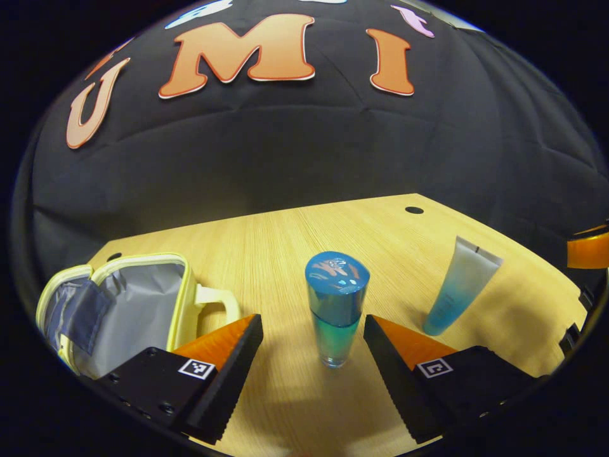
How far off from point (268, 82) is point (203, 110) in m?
0.165

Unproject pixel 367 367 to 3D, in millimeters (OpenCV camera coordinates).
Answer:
(60, 153, 147)

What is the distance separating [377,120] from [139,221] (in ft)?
2.436

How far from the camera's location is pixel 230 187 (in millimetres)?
476

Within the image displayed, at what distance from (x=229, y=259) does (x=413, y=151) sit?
0.599 m

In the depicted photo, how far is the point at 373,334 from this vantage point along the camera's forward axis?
12.0cm

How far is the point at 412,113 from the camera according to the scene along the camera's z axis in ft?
1.476

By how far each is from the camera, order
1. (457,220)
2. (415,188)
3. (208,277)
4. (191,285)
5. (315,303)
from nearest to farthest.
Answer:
1. (315,303)
2. (191,285)
3. (208,277)
4. (457,220)
5. (415,188)

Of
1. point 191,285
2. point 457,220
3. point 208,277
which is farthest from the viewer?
point 457,220

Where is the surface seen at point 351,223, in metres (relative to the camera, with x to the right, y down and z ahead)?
(0.106, -0.014, 0.452)

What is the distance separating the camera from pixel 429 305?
0.685 ft

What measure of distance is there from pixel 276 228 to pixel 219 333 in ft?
1.210

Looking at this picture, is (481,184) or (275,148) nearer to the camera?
(275,148)

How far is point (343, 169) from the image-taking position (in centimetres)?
51.6

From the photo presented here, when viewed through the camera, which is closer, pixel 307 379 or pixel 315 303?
pixel 315 303

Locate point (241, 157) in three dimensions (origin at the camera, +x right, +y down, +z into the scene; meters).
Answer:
(-0.151, -0.191, 0.440)

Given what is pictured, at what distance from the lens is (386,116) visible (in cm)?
44.6

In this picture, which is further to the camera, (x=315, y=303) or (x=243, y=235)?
(x=243, y=235)

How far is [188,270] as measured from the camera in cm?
22.0

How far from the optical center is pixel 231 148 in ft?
1.384

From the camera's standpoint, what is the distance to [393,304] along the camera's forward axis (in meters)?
0.220

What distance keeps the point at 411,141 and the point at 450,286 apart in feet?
1.773

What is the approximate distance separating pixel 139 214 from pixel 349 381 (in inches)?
24.74
